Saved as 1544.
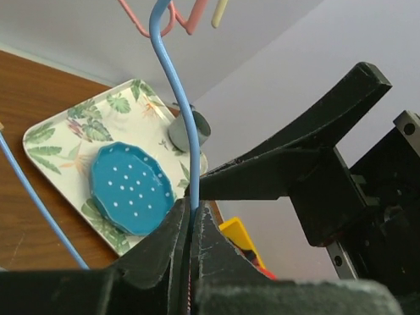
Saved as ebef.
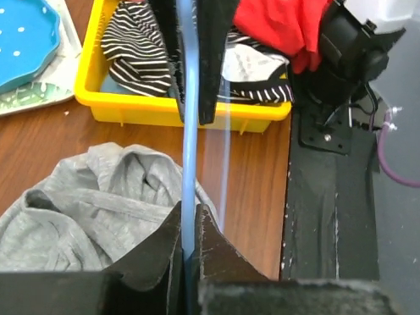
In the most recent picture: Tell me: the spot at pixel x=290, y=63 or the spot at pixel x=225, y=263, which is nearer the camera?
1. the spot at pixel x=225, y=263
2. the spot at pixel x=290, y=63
1. the spot at pixel x=225, y=263
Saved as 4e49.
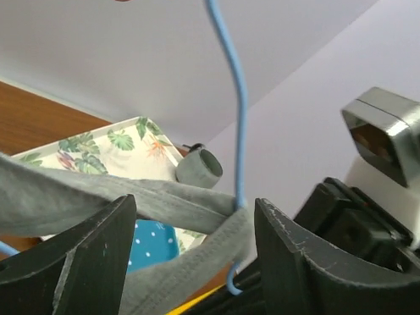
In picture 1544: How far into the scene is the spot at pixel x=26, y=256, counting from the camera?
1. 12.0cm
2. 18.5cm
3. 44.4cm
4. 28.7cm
3. 44.4cm
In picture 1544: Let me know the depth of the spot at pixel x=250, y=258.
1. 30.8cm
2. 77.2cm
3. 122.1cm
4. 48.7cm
2. 77.2cm
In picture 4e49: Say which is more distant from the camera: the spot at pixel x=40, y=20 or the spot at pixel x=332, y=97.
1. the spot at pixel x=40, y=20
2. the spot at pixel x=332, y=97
2. the spot at pixel x=332, y=97
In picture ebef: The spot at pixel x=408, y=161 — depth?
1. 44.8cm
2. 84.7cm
1. 44.8cm
